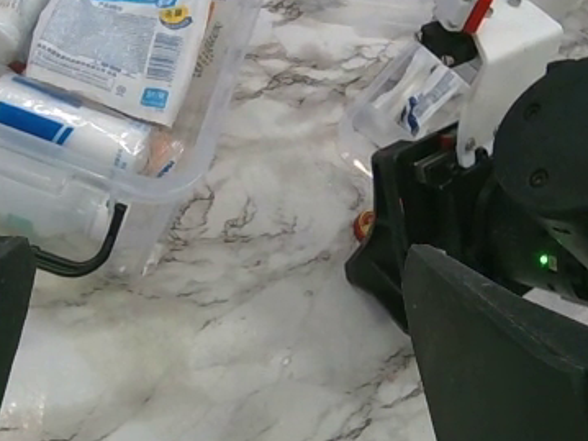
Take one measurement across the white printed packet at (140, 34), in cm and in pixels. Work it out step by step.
Real size ≈ 8.9 cm
Endpoints: (50, 0), (197, 56)
Apparent size = √((197 − 50)² + (56 − 0)²) = 157 px
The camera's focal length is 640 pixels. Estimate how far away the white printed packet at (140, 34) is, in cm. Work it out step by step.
Distance from the camera = focal length × real size / apparent size = 640 × 8.9 / 157 = 36.3 cm
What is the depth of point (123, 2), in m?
0.374
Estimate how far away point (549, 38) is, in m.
0.287
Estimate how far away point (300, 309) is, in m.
0.384
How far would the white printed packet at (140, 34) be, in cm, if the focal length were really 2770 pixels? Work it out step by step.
Distance from the camera = focal length × real size / apparent size = 2770 × 8.9 / 157 = 157.0 cm
